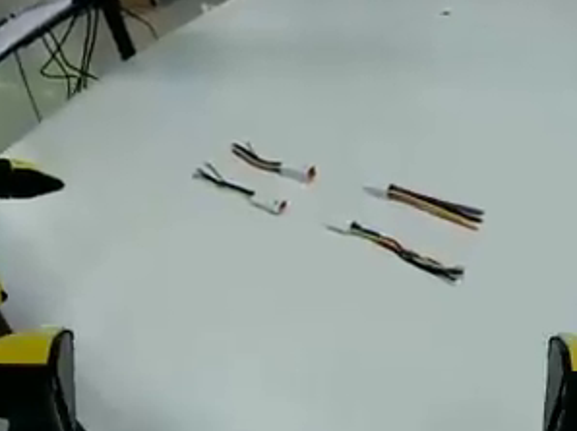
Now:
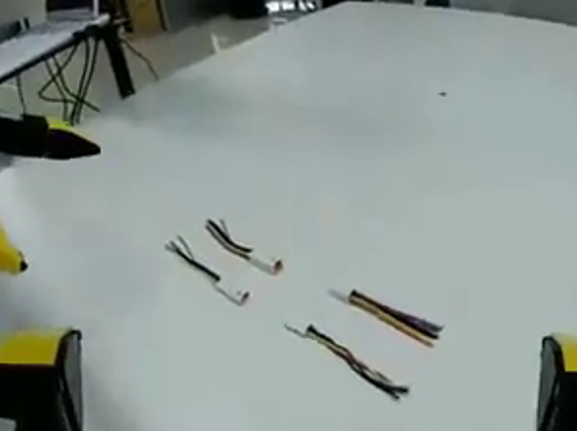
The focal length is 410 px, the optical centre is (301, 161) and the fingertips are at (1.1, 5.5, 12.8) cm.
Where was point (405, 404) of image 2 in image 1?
[459, 286]
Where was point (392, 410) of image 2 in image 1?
[445, 293]
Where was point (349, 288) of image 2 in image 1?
[386, 183]
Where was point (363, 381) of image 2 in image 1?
[413, 268]
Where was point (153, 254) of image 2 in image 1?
[182, 182]
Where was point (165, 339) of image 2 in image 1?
[204, 258]
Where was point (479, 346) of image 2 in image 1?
[523, 230]
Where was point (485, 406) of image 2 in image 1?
[538, 282]
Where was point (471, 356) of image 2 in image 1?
[517, 238]
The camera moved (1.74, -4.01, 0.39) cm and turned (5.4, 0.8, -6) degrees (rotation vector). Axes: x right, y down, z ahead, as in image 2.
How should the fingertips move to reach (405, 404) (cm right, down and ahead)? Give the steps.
In image 1: (459, 286)
Lens distortion: too large to triangulate
Depth ~ 19.4 cm
Right of the camera ~ 5.8 cm
Down from the camera ~ 13.6 cm
Offset = (right, down, depth) - fingertips = (5.8, 13.6, 19.4) - (1.1, 5.5, 12.8) = (4.7, 8.1, 6.6) cm
Is that point where the fingertips would close? no
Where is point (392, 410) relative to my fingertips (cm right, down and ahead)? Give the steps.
In image 1: (445, 293)
Lens distortion: too large to triangulate
Depth ~ 19.3 cm
Right of the camera ~ 5.0 cm
Down from the camera ~ 13.9 cm
Offset = (right, down, depth) - fingertips = (5.0, 13.9, 19.3) - (1.1, 5.5, 12.8) = (3.9, 8.4, 6.5) cm
Is that point where the fingertips would close? no
